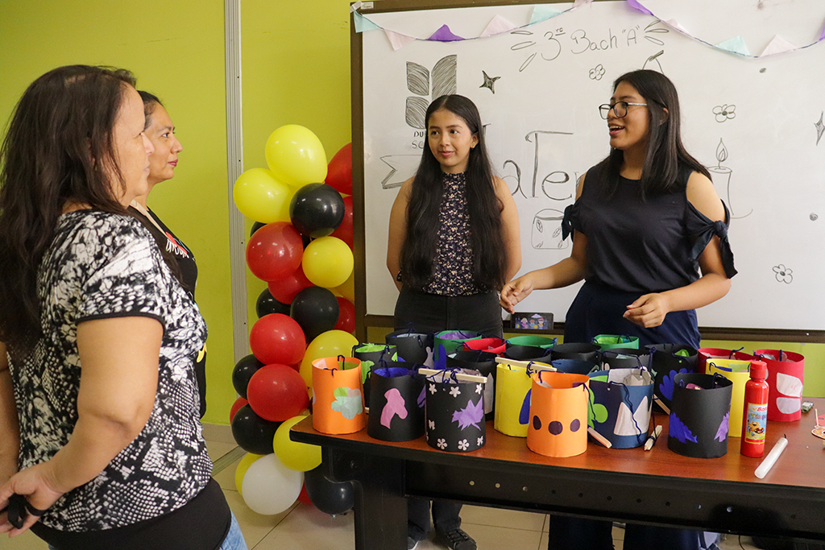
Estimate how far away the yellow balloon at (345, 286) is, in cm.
283.8
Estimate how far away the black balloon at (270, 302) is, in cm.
273.2
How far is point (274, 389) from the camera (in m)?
2.410
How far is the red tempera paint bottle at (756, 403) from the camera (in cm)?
115.8
